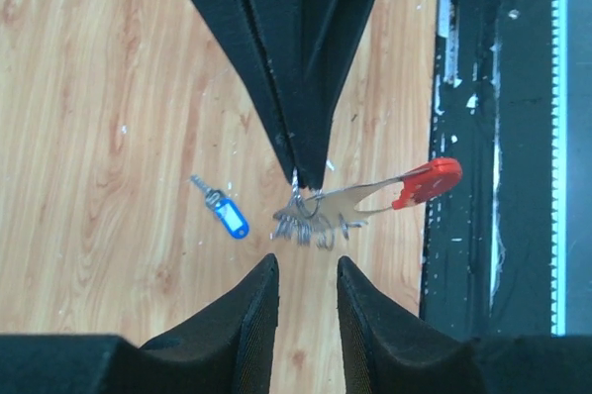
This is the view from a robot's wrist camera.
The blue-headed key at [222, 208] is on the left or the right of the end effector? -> left
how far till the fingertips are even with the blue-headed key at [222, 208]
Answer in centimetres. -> 21.6 centimetres
